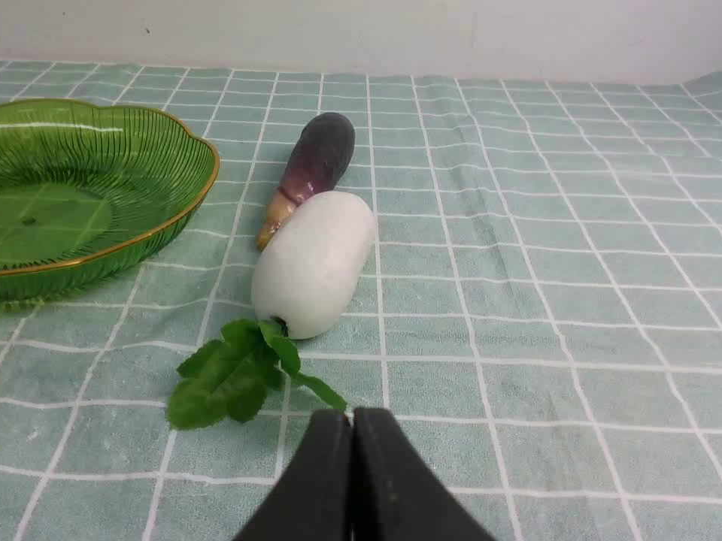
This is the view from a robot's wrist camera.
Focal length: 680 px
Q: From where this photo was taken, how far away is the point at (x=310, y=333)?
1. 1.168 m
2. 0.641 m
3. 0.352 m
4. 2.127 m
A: 3.
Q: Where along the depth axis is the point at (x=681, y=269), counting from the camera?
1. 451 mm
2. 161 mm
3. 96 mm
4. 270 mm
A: 1.
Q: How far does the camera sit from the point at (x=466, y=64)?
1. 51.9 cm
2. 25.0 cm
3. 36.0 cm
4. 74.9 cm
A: 4.
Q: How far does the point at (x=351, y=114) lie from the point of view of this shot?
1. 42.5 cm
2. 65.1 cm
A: 2.
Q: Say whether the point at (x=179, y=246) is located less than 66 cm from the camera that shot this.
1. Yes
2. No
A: 1.
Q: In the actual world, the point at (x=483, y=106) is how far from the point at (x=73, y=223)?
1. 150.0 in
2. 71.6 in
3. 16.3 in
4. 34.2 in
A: 3.
